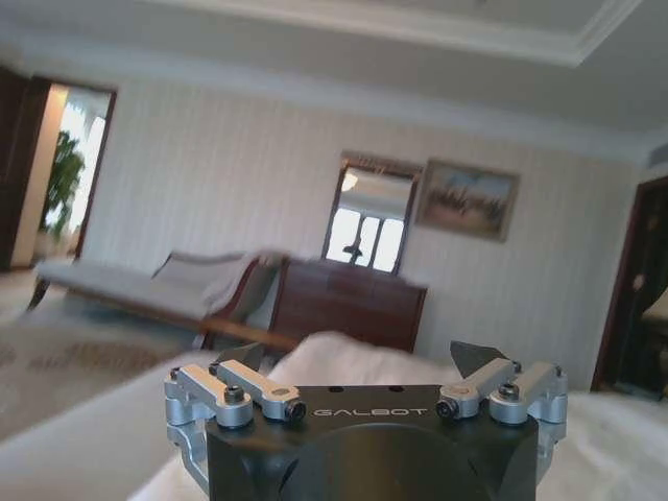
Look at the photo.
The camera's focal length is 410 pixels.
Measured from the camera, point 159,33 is 340.5 cm away.
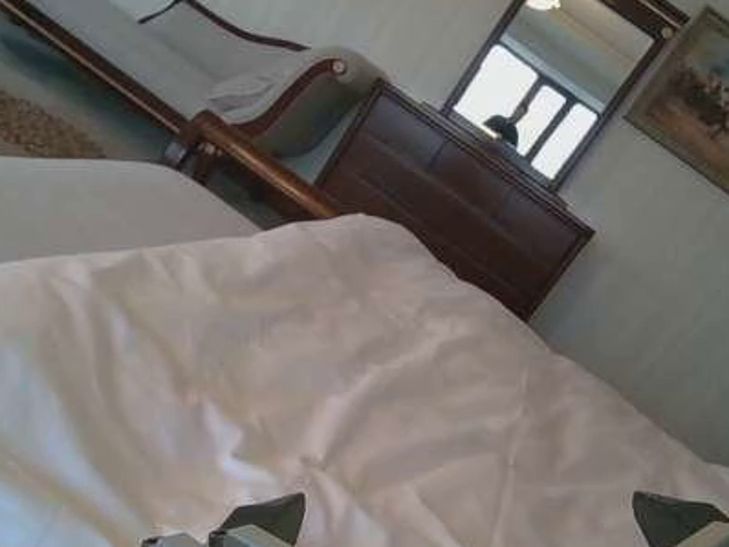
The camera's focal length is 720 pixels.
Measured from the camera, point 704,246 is 335.8 cm away.
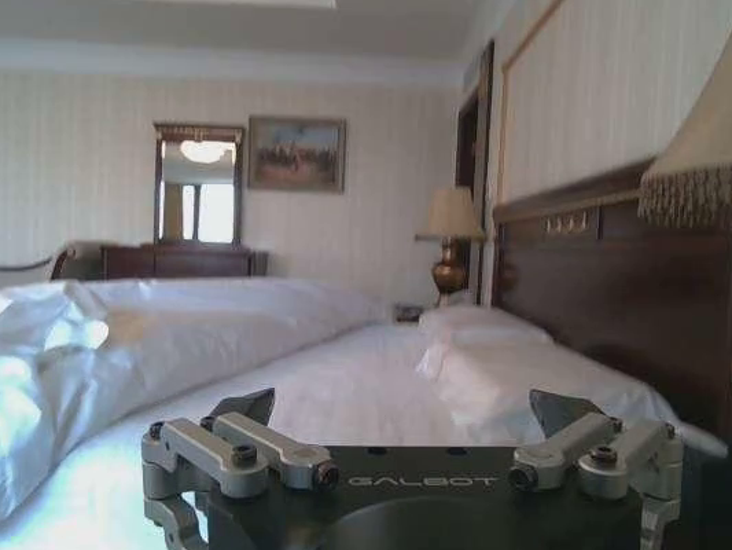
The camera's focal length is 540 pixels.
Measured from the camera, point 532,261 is 216.5 cm away.
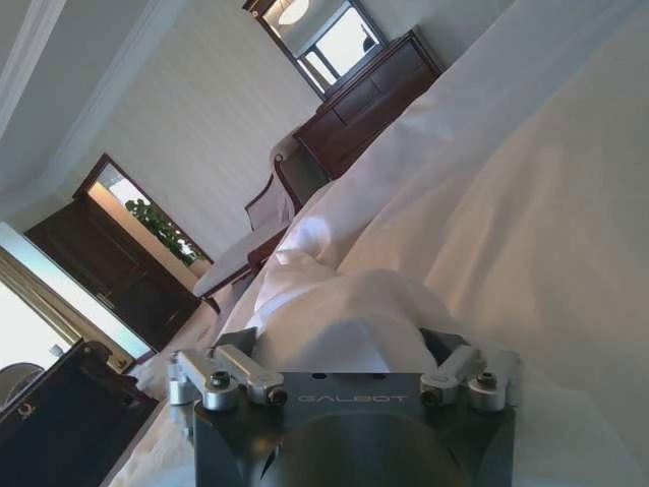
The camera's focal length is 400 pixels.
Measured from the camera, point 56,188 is 471.6 cm away.
